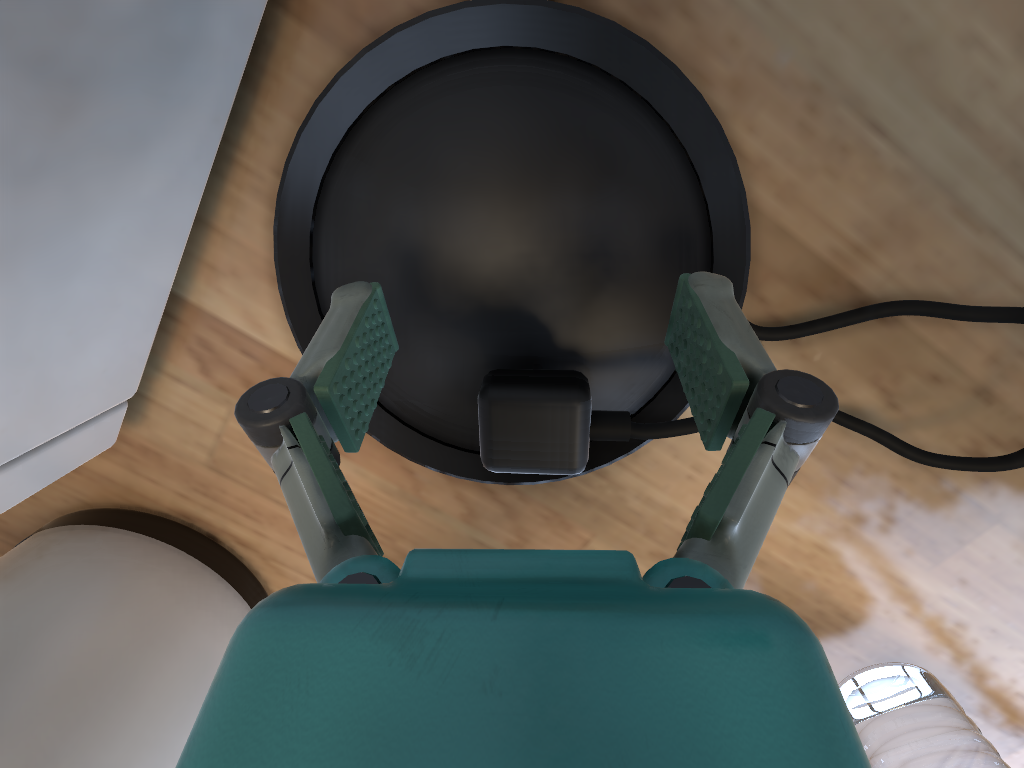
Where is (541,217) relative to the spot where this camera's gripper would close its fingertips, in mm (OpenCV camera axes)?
(6, -44, 36)

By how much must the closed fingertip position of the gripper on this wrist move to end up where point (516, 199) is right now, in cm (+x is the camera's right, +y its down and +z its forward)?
(-0.3, -5.0, 3.4)

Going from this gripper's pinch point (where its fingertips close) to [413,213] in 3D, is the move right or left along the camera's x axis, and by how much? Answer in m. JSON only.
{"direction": "left", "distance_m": 0.042}

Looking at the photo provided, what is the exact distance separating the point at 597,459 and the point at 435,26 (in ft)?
0.561

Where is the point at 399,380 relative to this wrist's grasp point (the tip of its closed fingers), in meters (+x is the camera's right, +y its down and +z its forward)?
(-0.054, 0.017, 0.066)

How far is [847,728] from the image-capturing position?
0.045 metres

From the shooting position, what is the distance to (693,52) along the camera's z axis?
0.532ft

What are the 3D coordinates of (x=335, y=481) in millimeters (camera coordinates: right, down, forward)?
(-32, 18, 84)

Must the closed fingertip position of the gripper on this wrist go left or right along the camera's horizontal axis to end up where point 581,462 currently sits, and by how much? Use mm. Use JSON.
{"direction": "right", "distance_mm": 20}

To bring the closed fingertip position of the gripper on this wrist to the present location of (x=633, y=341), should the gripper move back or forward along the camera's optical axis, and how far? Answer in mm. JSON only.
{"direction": "forward", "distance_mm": 53}

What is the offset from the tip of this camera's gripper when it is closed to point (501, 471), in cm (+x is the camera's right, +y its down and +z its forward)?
(-0.9, 5.1, 3.3)

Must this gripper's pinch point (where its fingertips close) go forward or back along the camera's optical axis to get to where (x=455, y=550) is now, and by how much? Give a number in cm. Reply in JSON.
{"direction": "back", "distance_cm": 7.1}

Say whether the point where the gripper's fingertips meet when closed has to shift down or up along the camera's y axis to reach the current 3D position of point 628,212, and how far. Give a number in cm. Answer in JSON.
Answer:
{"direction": "up", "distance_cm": 4.5}

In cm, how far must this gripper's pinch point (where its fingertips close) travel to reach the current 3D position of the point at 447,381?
7.5

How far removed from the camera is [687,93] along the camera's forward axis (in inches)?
5.83

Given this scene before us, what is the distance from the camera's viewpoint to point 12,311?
0.129 metres

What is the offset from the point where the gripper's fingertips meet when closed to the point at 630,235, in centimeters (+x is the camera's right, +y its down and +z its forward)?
(4.0, -3.7, 3.7)

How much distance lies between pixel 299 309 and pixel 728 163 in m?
0.169

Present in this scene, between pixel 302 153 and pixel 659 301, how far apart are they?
14.3 cm

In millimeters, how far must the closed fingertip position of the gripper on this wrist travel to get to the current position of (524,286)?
51
